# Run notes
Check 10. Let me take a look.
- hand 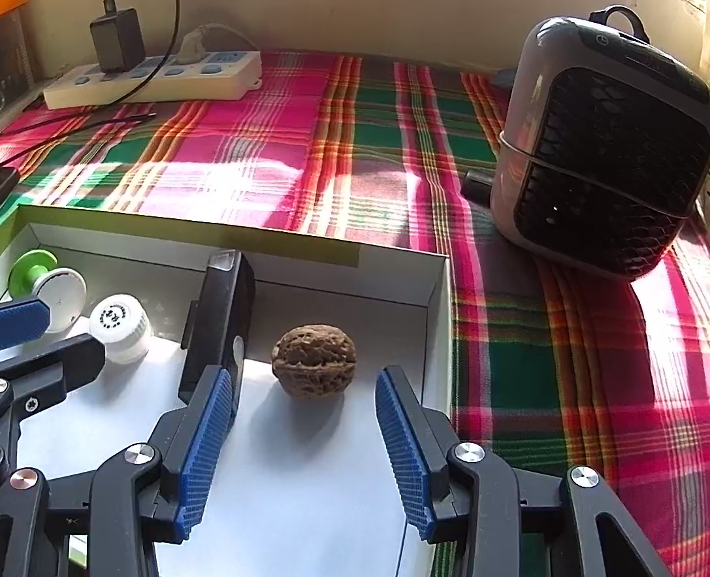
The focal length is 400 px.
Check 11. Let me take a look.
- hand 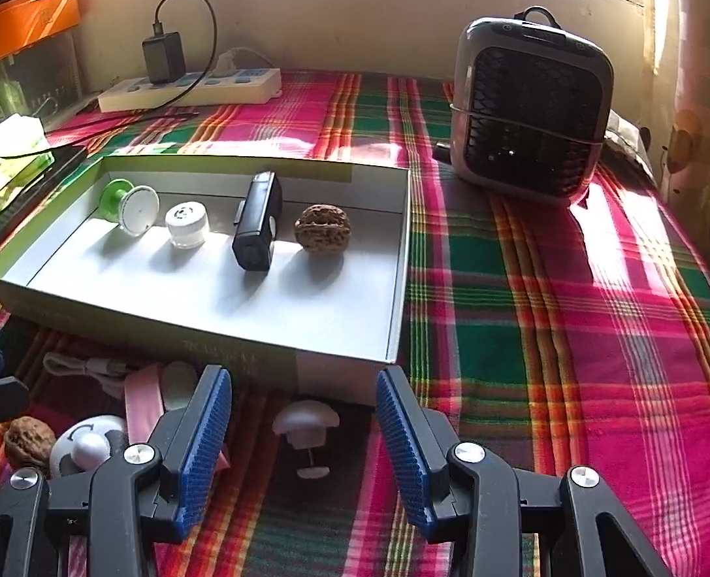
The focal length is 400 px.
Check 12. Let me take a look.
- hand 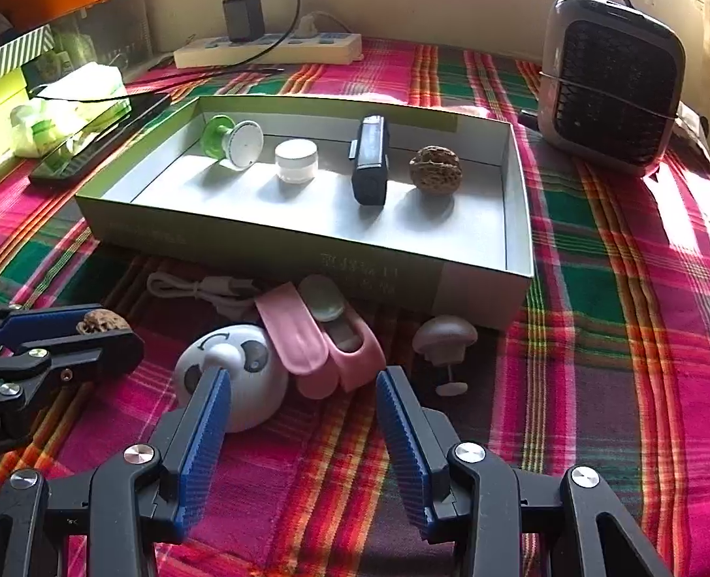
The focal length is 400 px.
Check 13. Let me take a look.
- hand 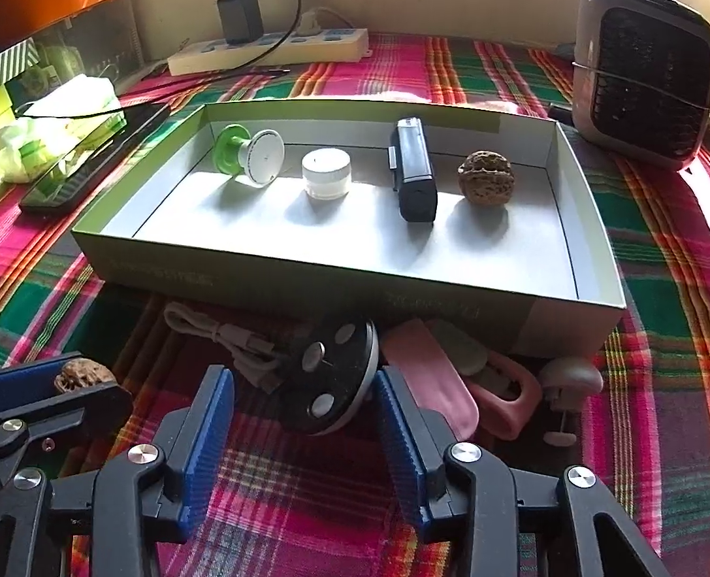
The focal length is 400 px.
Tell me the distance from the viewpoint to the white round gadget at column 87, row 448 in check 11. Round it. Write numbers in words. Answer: five inches
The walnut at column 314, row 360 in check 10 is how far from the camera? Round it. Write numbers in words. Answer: six inches
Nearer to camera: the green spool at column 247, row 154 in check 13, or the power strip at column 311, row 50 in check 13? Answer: the green spool
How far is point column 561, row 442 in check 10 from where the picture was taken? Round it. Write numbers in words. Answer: six inches
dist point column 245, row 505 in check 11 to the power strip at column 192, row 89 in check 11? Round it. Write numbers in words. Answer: eighteen inches
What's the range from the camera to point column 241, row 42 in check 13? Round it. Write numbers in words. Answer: sixteen inches
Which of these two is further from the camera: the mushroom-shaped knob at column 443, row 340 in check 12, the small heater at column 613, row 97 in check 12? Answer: the small heater
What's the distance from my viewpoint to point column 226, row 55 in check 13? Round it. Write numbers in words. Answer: sixteen inches
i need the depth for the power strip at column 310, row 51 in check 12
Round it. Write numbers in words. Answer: sixteen inches
